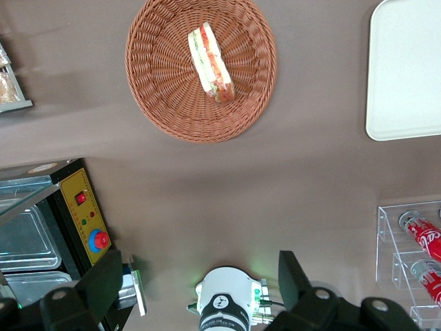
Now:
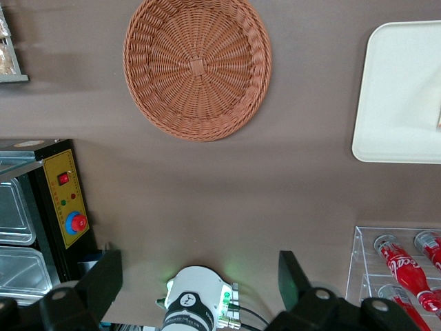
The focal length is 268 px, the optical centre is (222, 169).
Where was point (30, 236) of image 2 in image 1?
[56, 259]
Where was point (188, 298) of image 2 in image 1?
[220, 300]
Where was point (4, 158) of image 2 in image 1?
[21, 185]
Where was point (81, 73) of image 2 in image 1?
[84, 90]
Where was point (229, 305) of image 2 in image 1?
[261, 301]
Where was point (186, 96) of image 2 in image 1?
[193, 100]
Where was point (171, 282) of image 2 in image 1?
[200, 286]
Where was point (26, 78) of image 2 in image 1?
[30, 104]
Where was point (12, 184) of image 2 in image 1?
[31, 210]
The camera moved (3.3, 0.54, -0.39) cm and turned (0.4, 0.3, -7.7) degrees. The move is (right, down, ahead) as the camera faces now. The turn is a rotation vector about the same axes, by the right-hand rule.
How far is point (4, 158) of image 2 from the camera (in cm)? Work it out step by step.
Same point in image 1: (21, 185)
Lens distortion: small
Corrected for the turn = (21, 185) rotated by (-0.4, -0.3, 7.7) degrees = (18, 160)
Disparity in x = 18 - 4 = 14 px
Pixels from centre = 18 - 222 = -204 px
Depth = (focal length * move right - pixels from centre * move ahead) / disparity = (268 * 3.3 - (-204) * (-0.39)) / 14 = (884.4 - 79.56) / 14 = 804.84 / 14 = 57.5 cm
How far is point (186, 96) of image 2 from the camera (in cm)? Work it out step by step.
Same point in image 1: (193, 100)
Lens distortion: small
Corrected for the turn = (193, 100) rotated by (-0.4, -0.3, 7.7) degrees = (201, 99)
Disparity in x = 201 - 186 = 15 px
Pixels from centre = 201 - 222 = -21 px
Depth = (focal length * move right - pixels from centre * move ahead) / disparity = (268 * 3.3 - (-21) * (-0.39)) / 15 = (884.4 - 8.19) / 15 = 876.21 / 15 = 58.4 cm
